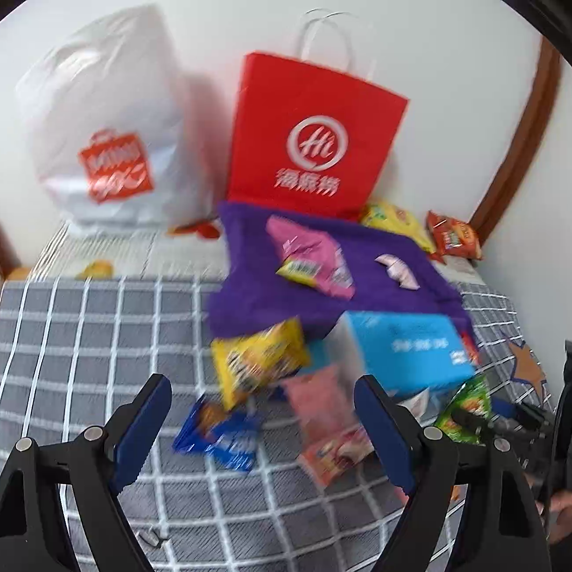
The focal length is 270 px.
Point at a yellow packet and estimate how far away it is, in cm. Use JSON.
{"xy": [257, 357], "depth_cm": 21.2}
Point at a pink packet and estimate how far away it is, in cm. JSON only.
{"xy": [329, 431], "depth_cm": 20.7}
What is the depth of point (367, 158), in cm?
34.5
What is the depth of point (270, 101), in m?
0.275
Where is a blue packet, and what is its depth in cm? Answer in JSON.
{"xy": [219, 434], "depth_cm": 19.3}
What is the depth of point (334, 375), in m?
0.231
